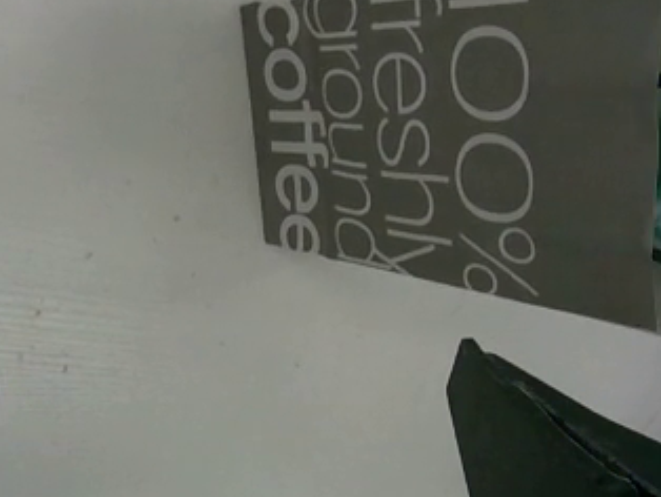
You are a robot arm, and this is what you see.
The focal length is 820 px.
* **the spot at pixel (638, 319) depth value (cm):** 28.6
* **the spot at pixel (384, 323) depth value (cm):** 52.6
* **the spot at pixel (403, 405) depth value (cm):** 55.1
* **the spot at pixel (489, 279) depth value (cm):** 33.1
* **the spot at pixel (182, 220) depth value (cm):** 41.7
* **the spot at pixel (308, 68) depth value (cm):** 39.0
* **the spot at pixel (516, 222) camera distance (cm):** 31.4
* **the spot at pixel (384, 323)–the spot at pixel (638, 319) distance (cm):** 25.2
